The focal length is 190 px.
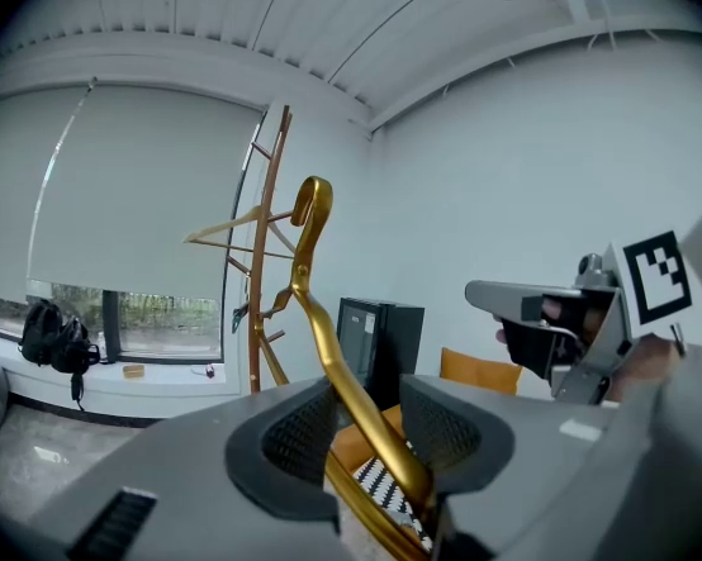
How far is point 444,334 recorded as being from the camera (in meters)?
1.047

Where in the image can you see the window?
[145,308]

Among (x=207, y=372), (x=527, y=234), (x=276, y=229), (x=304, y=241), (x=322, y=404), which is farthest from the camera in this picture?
(x=207, y=372)

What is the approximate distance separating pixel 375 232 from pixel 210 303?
144.3 centimetres

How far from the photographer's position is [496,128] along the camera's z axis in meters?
0.829

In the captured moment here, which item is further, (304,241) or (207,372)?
(207,372)

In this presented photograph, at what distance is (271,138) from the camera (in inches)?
47.33

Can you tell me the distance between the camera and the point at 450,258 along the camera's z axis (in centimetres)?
107.2

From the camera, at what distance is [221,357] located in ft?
4.327

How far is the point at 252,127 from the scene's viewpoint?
49.93 inches

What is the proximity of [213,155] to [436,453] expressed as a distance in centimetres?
184.6

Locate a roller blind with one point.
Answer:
(118, 199)

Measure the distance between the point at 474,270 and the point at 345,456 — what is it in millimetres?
1106

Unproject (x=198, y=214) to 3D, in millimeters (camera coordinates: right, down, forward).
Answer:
(-1089, -467, 1131)

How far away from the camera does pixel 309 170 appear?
54.97 inches

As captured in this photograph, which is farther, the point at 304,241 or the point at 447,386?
the point at 304,241

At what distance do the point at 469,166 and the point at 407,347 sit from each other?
1218 millimetres

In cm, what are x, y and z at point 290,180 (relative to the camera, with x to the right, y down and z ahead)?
(-45.8, -75.2, 131.9)

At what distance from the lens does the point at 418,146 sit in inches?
51.54
